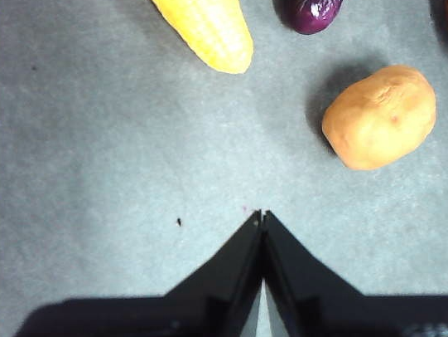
**Question:** What does the orange-brown potato measure across?
**Answer:** Around 2.2 inches, I'd say.

**Question:** Compute the real length of the orange-brown potato.
**Answer:** Somewhere around 3.2 inches.

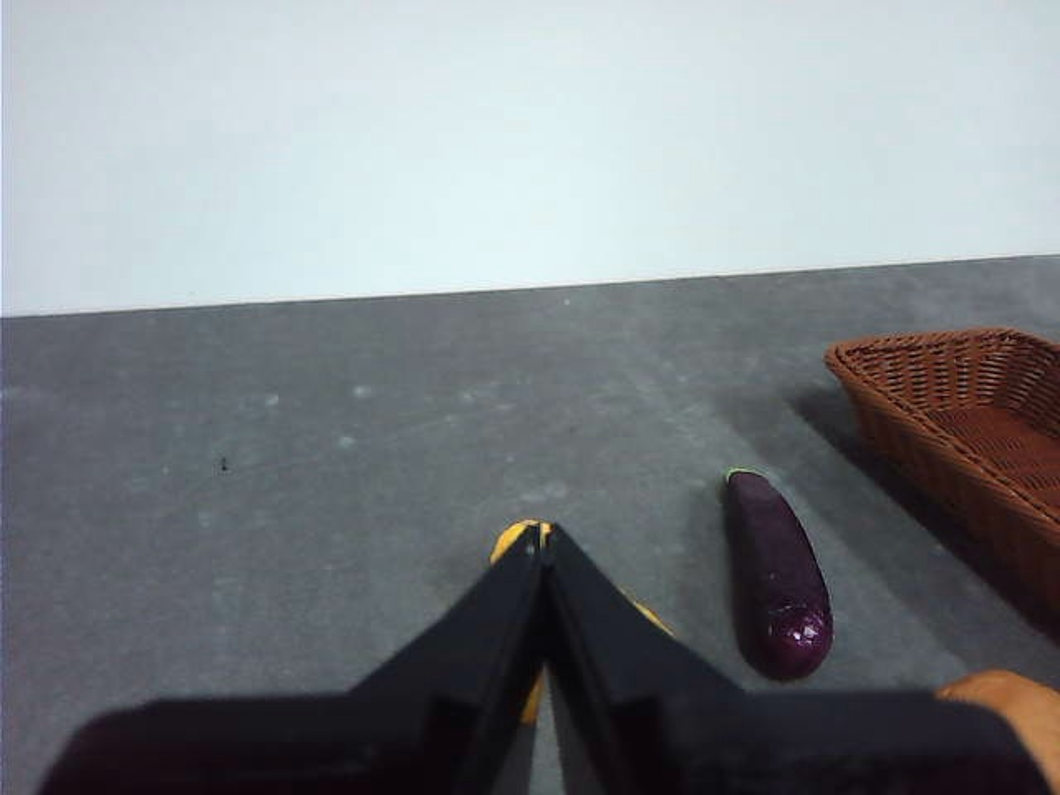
**Question:** What does the dark purple eggplant measure across?
**Answer:** Around 1.6 inches, I'd say.

